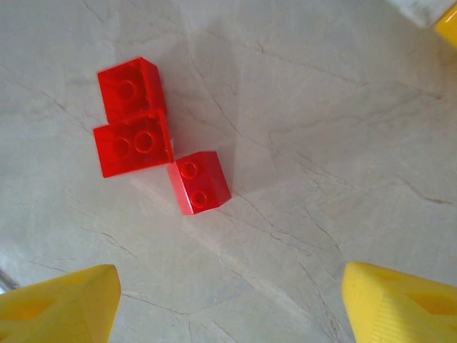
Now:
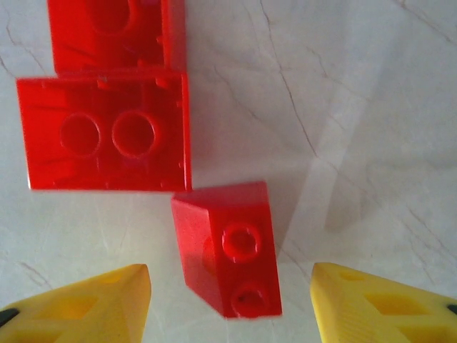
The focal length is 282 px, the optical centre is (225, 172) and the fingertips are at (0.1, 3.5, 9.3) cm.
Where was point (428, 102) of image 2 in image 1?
[290, 94]
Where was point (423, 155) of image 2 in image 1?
[296, 122]
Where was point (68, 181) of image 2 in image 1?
[118, 170]
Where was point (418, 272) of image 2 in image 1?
[316, 190]
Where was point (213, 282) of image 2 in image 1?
[186, 196]
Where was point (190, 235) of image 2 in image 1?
[175, 181]
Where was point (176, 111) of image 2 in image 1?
[160, 127]
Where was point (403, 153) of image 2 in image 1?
[285, 123]
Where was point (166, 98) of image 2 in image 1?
[155, 122]
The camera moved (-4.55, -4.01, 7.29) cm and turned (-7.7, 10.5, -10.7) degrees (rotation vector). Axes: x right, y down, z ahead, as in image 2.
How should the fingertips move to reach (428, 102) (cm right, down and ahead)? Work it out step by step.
In image 1: (290, 94)
Lens distortion: small
Without the rotation = (290, 94) rotated by (7.7, -10.5, 10.7) degrees = (256, 64)
Disparity in x = 256 - 428 = -172 px
Pixels from centre = 256 - 225 = 31 px
Depth = (focal length * move right - pixels from centre * move ahead) / disparity = (282 * (-4.55) - 31 * 7.29) / (-172) = (-1283.1 - 225.99) / (-172) = -1509.09 / (-172) = 8.8 cm
Right of the camera = (x - centre x) * depth / focal length = (428 - 225) * 8.8 / 282 = 6.3 cm
Down from the camera = (y - centre y) * depth / focal length = (102 - 172) * 8.8 / 282 = -2.2 cm
From the fingertips = (right, down, depth) - fingertips = (6.3, -2.2, 8.8) - (0.1, 3.5, 9.3) = (6.2, -5.7, -0.5) cm
Between the fingers? no
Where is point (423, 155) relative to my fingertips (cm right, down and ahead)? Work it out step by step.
In image 1: (296, 122)
Lens distortion: small
Without the rotation = (296, 122) rotated by (7.7, -10.5, 10.7) degrees = (256, 94)
Disparity in x = 256 - 423 = -167 px
Pixels from centre = 256 - 225 = 31 px
Depth = (focal length * move right - pixels from centre * move ahead) / disparity = (282 * (-4.55) - 31 * 7.29) / (-167) = (-1283.1 - 225.99) / (-167) = -1509.09 / (-167) = 9.0 cm
Right of the camera = (x - centre x) * depth / focal length = (423 - 225) * 9.0 / 282 = 6.3 cm
Down from the camera = (y - centre y) * depth / focal length = (155 - 172) * 9.0 / 282 = -0.5 cm
From the fingertips = (right, down, depth) - fingertips = (6.3, -0.5, 9.0) - (0.1, 3.5, 9.3) = (6.2, -4.0, -0.3) cm
Between the fingers? no
